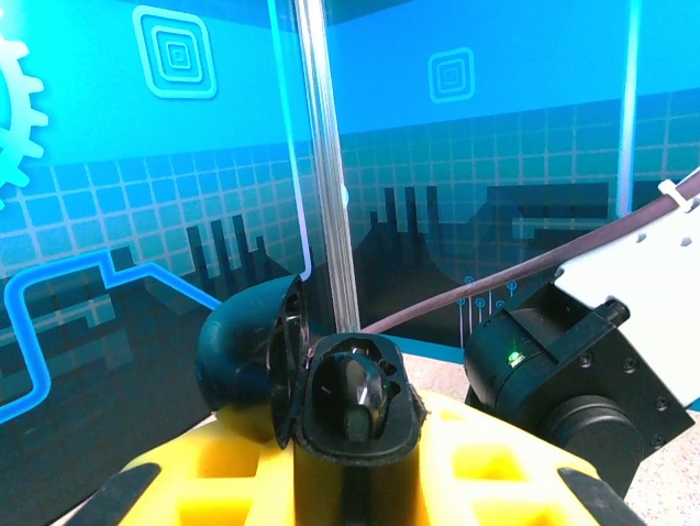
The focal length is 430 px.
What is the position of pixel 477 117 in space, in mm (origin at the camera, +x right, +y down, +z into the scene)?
(202, -231, 675)

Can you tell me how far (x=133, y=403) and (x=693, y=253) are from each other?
2.046 ft

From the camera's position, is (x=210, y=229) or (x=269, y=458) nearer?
(x=269, y=458)

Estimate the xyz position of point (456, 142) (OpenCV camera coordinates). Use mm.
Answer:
(176, -199, 706)

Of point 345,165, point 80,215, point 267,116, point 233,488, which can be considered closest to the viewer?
point 233,488

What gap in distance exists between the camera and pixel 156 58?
577 millimetres

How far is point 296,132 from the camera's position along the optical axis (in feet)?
2.619

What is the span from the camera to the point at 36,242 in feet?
1.567

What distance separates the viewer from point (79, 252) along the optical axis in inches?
20.21

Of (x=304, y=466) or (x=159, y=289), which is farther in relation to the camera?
(x=159, y=289)

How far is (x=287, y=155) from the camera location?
2.574ft

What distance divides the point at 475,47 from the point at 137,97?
19.35 inches

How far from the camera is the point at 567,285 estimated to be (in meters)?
0.201

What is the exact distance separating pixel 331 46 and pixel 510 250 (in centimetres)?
49.1

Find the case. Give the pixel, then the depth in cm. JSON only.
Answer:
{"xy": [356, 406], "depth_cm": 6.9}

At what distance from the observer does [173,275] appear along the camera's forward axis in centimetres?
61.5

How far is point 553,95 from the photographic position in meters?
0.605

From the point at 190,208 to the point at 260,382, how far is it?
61.4 cm
